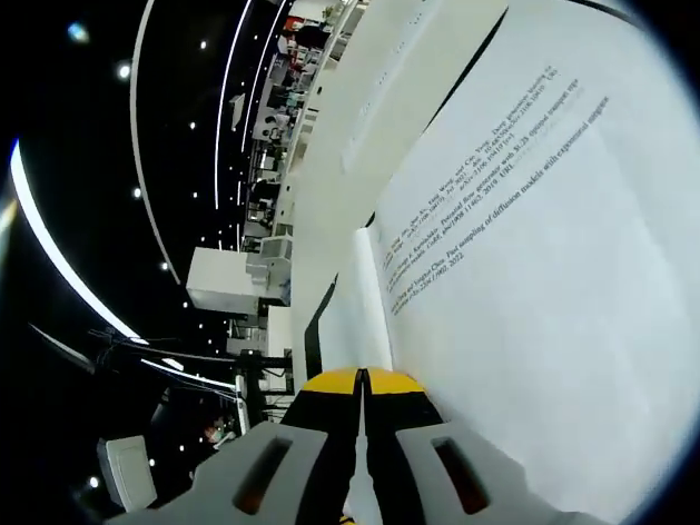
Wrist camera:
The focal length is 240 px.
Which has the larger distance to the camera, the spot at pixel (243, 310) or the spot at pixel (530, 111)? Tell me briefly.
The spot at pixel (243, 310) lies farther out.

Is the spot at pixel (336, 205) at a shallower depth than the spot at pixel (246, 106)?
yes

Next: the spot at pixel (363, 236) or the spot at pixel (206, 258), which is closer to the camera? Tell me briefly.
The spot at pixel (363, 236) is nearer.

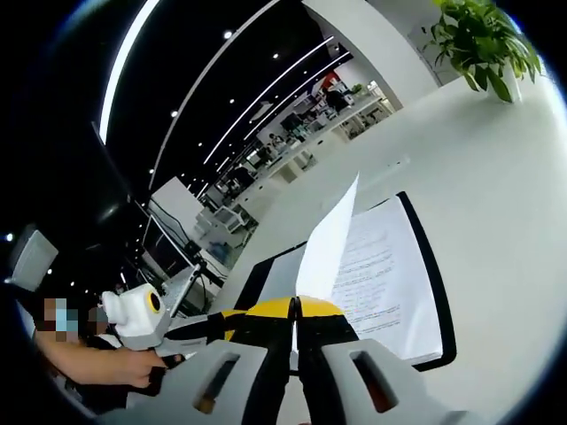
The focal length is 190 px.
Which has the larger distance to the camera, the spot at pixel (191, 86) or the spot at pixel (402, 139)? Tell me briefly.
The spot at pixel (191, 86) lies farther out.

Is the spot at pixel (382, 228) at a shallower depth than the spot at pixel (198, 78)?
yes

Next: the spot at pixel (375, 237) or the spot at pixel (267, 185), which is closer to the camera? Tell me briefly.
The spot at pixel (375, 237) is nearer.

